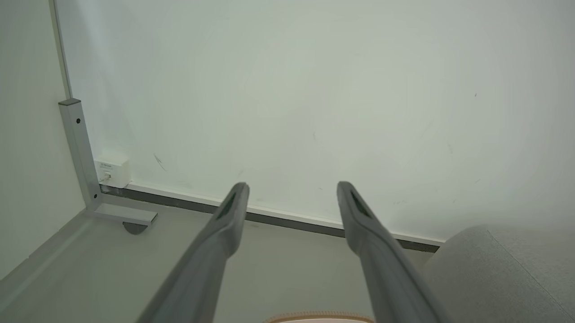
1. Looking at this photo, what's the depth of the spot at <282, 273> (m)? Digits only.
0.663
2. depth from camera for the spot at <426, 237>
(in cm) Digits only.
84.8
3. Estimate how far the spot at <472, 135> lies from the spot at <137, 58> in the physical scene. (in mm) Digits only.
982
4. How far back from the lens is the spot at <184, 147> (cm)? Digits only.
68.4
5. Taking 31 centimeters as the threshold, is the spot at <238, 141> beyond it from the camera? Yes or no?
Yes
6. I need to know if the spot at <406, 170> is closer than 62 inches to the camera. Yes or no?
Yes
